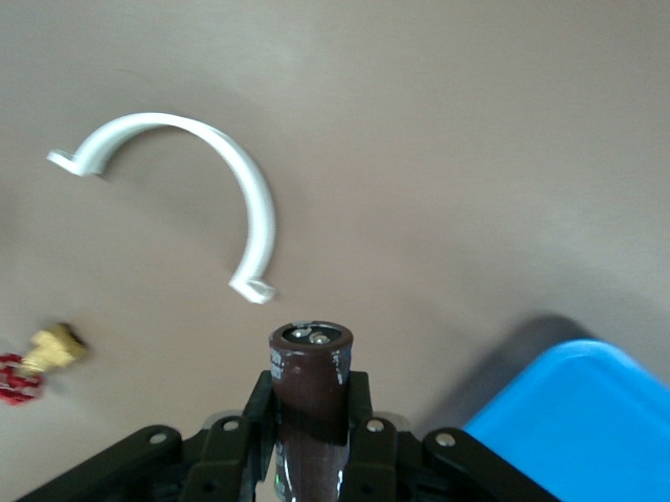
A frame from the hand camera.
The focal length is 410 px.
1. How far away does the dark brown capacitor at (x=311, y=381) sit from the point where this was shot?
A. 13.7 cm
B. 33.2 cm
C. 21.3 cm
A
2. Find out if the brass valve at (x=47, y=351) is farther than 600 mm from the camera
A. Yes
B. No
B
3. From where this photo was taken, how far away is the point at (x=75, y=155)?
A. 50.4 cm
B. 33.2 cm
B
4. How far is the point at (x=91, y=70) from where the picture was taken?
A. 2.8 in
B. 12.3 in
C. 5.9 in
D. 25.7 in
B
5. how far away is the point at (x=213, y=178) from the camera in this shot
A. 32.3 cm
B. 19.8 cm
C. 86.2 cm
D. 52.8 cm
A
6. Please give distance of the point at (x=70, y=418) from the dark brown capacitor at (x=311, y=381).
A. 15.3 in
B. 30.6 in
A
